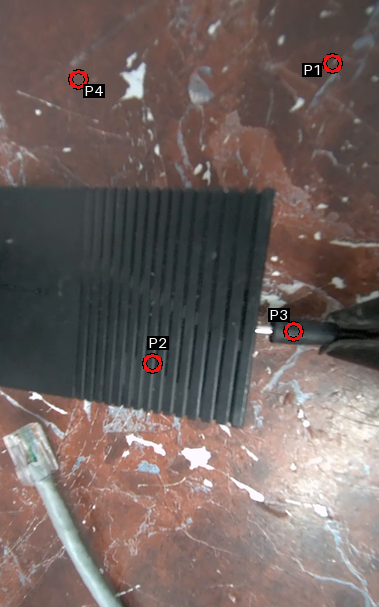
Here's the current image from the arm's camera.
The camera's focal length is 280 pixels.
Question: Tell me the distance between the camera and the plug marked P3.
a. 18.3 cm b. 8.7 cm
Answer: b

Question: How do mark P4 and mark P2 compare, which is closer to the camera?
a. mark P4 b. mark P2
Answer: b

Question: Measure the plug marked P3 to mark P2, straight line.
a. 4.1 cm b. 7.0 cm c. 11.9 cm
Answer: a

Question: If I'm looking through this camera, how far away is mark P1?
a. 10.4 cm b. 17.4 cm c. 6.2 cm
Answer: a

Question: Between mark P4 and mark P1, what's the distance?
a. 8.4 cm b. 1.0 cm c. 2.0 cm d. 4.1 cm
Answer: a

